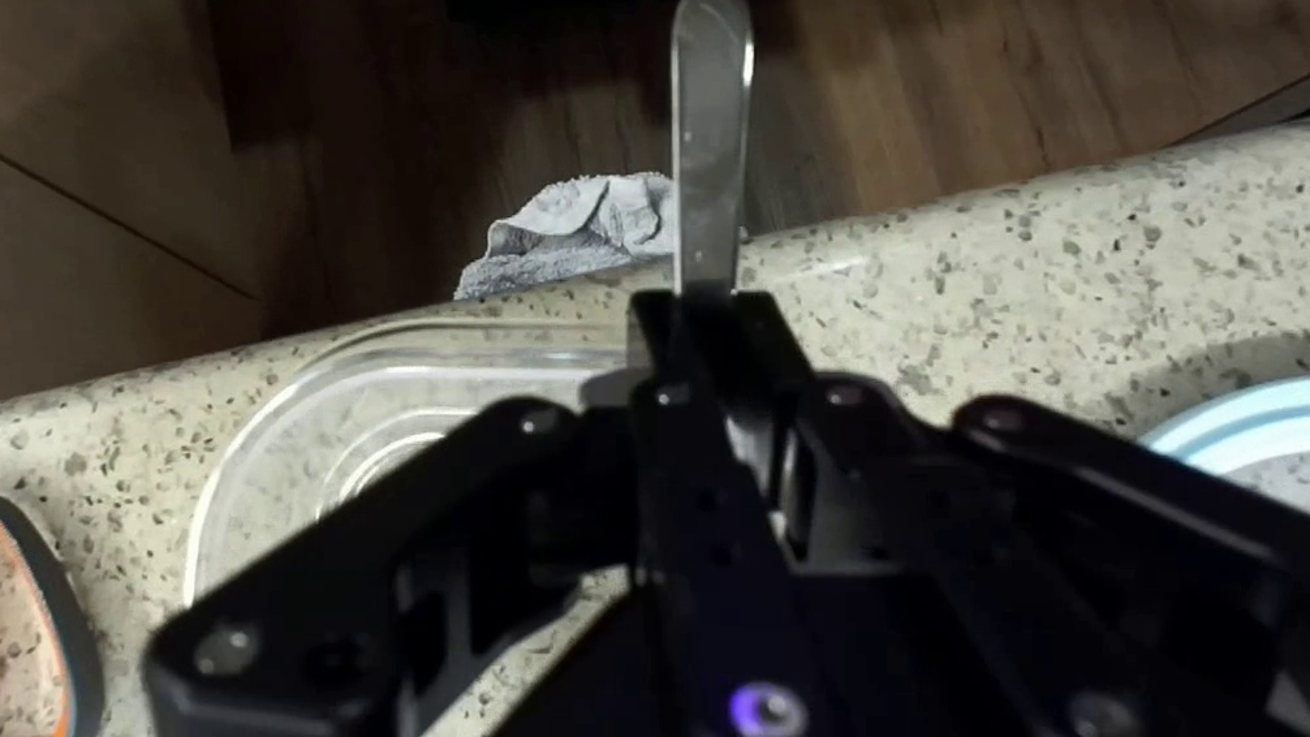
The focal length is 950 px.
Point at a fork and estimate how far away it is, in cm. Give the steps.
Pixel: (711, 138)
Opposite edges: (671, 138), (746, 138)
Apparent size = 746 - 671 = 75 px
True size ≈ 1.2 cm
Depth = focal length · true size / apparent size = 950 · 1.2 / 75 = 15.2 cm
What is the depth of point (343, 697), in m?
0.086
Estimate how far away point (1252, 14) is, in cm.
116.8
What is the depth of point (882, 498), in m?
0.101
